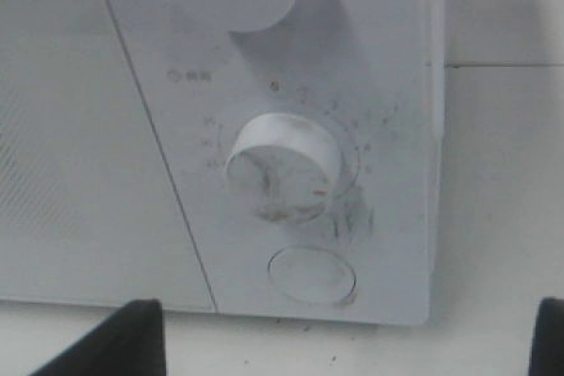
1. The round button at pixel <312, 274> — depth? Reply in plain English.
The depth is 25.7 centimeters.
2. The round button at pixel <312, 274> — left of the gripper or not? Write 1 for yes and 0 for no.
1
